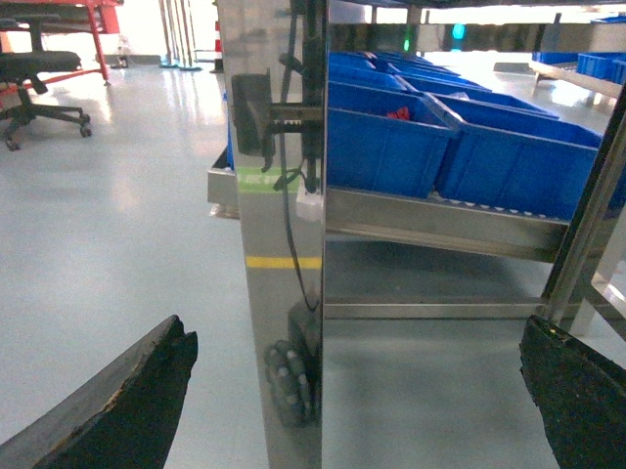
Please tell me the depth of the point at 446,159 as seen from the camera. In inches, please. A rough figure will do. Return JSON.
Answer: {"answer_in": 34}
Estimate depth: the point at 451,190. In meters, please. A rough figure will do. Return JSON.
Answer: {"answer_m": 0.88}
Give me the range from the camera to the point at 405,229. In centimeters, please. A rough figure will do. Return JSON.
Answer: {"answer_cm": 86}
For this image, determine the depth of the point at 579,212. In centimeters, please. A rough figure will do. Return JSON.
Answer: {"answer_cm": 80}
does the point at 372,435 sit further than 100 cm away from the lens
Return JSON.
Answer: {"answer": false}
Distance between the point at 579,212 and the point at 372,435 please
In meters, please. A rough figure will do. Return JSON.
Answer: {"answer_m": 0.61}
